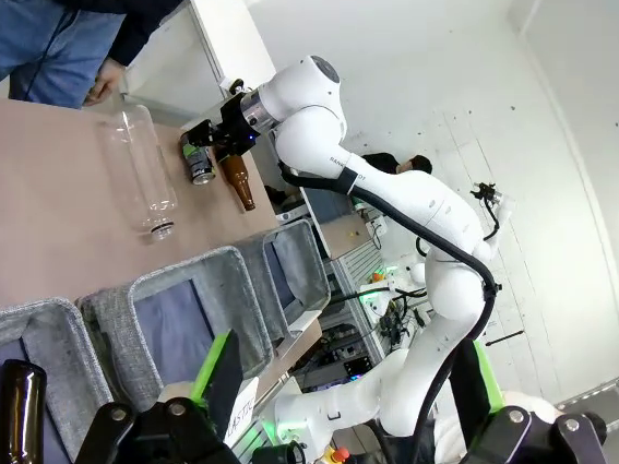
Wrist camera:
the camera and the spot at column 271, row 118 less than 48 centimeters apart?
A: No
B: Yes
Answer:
A
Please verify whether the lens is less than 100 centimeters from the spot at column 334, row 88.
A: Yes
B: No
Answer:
A
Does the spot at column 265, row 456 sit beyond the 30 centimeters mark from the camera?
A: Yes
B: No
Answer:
A
